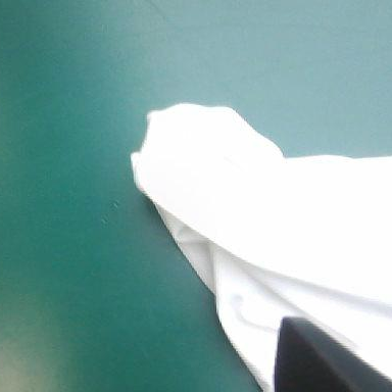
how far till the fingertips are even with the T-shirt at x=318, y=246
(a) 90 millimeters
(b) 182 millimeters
(b) 182 millimeters
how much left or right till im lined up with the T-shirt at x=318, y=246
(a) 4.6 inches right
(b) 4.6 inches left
(a) 4.6 inches right
